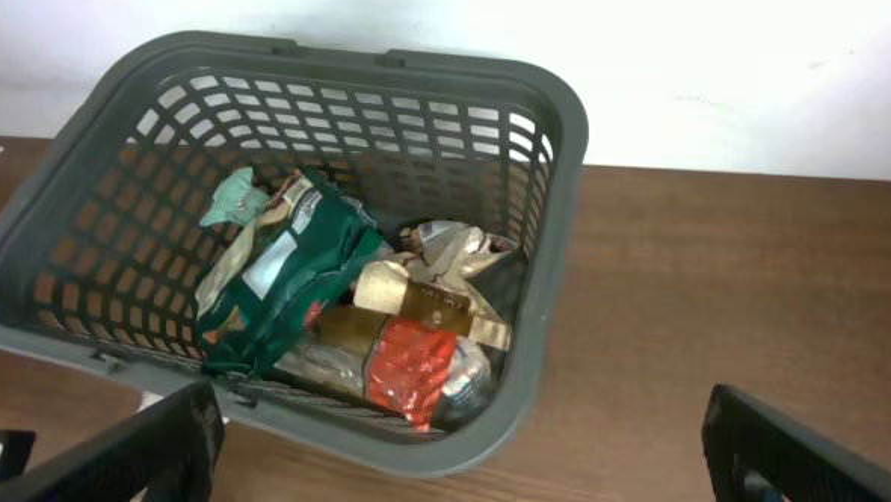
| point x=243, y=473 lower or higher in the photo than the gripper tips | Lower |
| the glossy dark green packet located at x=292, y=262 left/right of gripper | Left |
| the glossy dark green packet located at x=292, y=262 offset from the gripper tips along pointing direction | 31.9 centimeters |
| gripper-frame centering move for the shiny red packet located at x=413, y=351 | Left 4.9 centimeters, down 22.0 centimeters |
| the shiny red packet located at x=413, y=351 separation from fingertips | 37.0 centimeters |
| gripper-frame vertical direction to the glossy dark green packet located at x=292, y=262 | Down |
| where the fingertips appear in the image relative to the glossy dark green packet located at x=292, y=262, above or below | Below |
